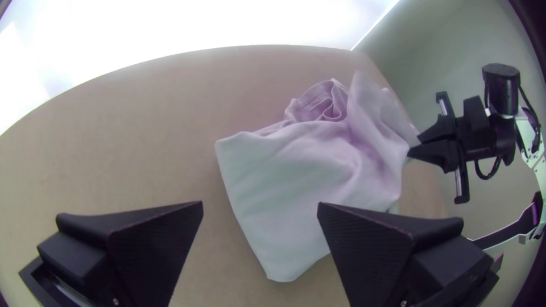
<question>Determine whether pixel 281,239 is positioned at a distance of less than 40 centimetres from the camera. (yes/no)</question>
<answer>yes</answer>
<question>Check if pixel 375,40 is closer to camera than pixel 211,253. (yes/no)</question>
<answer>no</answer>
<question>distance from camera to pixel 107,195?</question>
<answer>Approximately 18.1 centimetres.</answer>
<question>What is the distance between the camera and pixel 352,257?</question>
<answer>Estimated at 6.8 centimetres.</answer>
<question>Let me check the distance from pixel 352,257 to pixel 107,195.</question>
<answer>roughly 24.8 centimetres</answer>
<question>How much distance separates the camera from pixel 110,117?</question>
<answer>Approximately 21.2 centimetres.</answer>
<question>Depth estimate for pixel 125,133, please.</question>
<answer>The camera is 21.4 centimetres from pixel 125,133.</answer>
